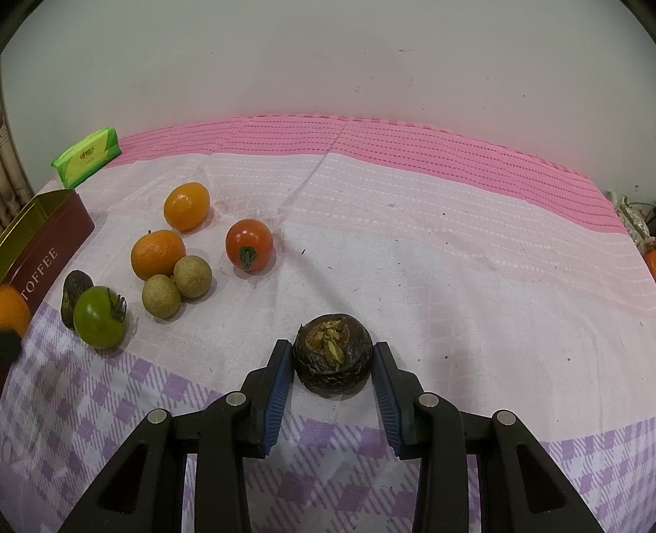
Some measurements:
Query: What's the distance from my viewpoint to point column 118, row 378?
Result: Depth: 10.8 cm.
Query: Identify whichever of point column 136, row 159 and the dark fruit at column 332, row 353 lies farther from the camera.
Result: Point column 136, row 159 is more distant.
Query: Quick one: point column 281, row 174 or point column 151, row 246, which is farther out from the camera?
Result: My answer is point column 281, row 174.
